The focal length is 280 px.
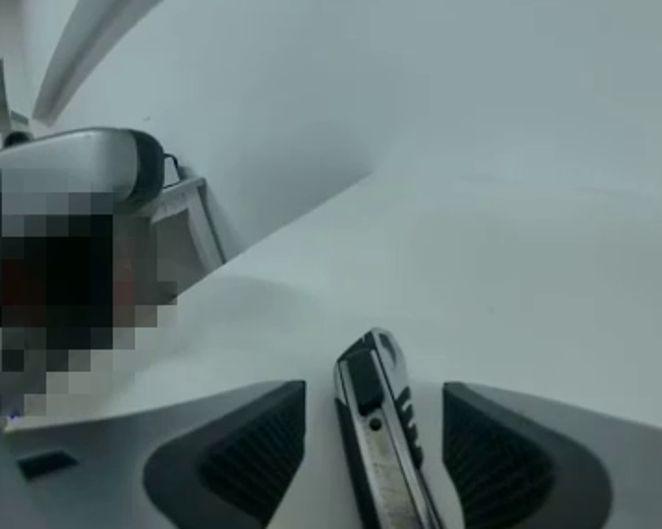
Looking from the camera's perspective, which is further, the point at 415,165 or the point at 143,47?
the point at 143,47

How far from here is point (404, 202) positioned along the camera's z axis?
0.381m

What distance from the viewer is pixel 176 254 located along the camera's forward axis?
819 millimetres

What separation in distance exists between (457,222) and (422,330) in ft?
0.578

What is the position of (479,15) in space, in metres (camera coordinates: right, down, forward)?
(0.213, -0.368, 0.288)

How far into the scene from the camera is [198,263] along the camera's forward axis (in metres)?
0.819

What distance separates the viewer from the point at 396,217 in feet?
1.145

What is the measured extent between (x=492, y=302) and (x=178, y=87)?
0.896 meters

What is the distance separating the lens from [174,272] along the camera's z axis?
2.821 ft

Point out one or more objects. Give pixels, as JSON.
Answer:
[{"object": "utility knife", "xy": [394, 507]}]

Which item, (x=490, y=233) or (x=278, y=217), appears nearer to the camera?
(x=490, y=233)

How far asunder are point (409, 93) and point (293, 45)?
257 mm

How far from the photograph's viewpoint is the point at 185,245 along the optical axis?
0.793 meters

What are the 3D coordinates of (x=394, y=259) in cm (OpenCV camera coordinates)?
(6.4, -0.4, 27.3)

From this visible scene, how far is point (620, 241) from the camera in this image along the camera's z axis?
0.736 feet

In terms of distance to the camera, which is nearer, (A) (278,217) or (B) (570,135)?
(B) (570,135)

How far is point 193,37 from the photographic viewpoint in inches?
21.81

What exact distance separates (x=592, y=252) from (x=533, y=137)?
22.5 centimetres
